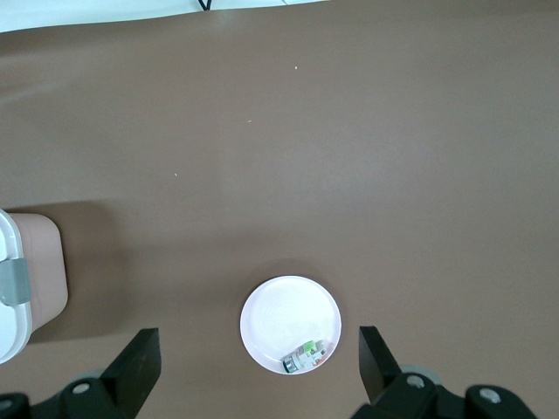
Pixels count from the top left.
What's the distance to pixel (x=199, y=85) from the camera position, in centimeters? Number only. 62
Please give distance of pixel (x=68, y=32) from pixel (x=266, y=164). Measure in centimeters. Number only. 44
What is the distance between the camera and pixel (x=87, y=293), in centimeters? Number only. 63
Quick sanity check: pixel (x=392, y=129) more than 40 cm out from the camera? Yes.
